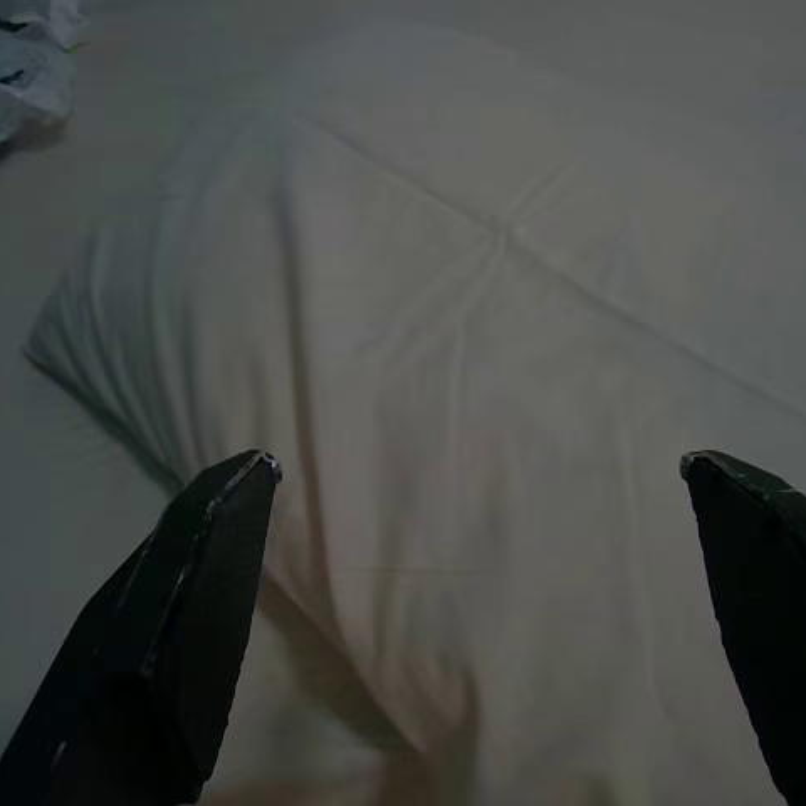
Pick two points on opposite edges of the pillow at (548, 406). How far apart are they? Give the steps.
Actual span: about 23.9 cm
Edge pixels: (317, 620), (721, 248)
Span in pixels = sqrt((721 - 317)^2 + (620 - 248)^2) = 549 px
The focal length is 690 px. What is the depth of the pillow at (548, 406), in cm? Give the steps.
Distance = focal length * actual span / span in pixels = 690 * 23.9 / 549 = 30.0 cm
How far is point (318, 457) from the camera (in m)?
0.288
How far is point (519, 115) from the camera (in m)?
0.378
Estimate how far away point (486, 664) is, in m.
0.239
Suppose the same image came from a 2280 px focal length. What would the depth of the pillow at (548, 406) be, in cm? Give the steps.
Distance = focal length * actual span / span in pixels = 2280 * 23.9 / 549 = 99.3 cm
